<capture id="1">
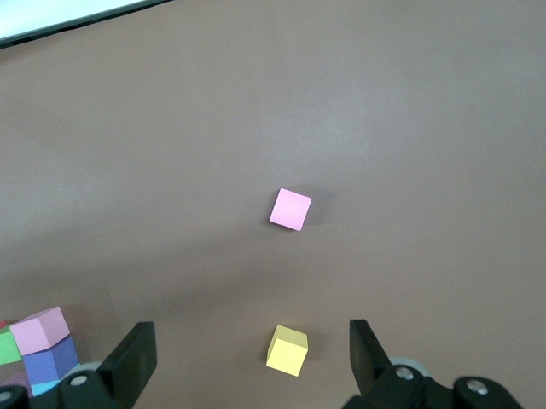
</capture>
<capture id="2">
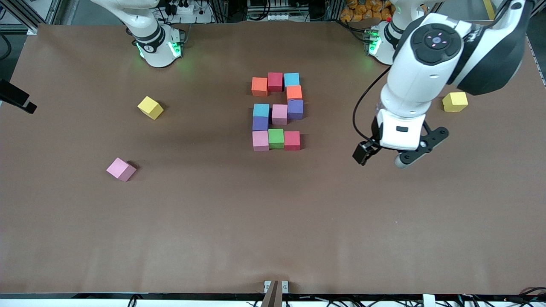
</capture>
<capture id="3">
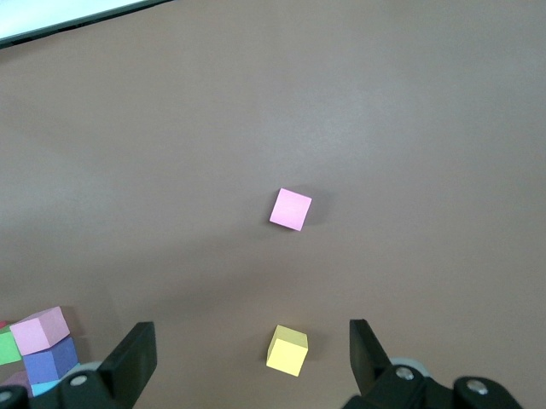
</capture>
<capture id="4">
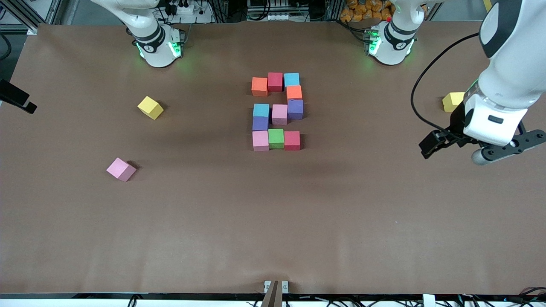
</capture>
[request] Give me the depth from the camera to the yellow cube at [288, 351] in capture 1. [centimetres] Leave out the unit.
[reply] 61.5
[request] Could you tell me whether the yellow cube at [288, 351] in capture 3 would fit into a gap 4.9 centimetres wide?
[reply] No
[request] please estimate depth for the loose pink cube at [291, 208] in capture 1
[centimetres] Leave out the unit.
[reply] 59.2
